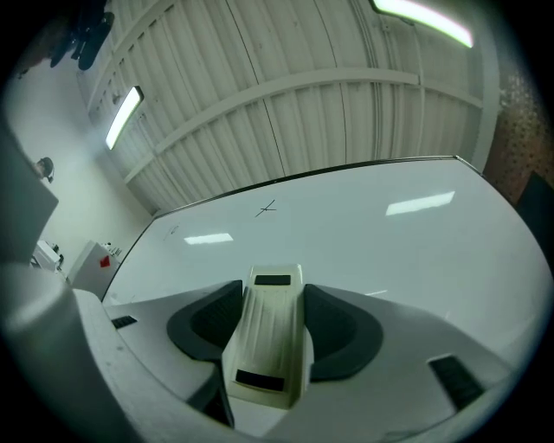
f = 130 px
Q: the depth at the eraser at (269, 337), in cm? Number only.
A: 7.1
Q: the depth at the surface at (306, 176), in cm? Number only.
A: 28.4
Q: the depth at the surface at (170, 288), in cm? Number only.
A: 17.8
